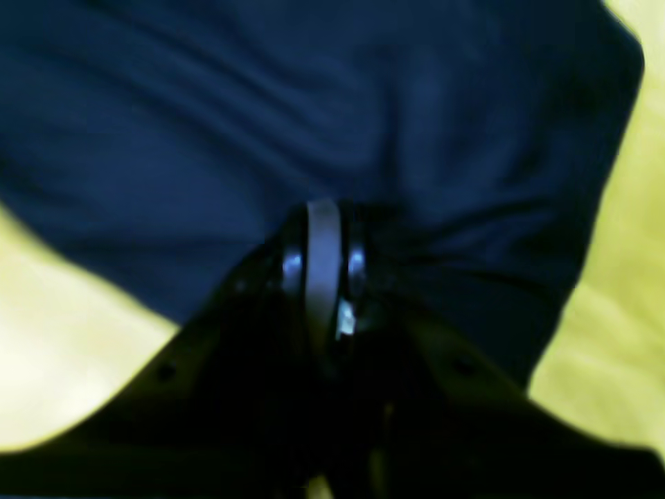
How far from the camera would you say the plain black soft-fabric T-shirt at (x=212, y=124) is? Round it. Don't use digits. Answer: six inches
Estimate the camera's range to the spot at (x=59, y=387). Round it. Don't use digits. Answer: five inches
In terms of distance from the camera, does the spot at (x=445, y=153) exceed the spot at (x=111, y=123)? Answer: yes
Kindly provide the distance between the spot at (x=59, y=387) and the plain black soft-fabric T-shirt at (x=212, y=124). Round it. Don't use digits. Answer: four inches
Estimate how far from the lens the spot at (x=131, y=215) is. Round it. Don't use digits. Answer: five inches
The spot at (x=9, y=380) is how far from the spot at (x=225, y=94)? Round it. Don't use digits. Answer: five inches
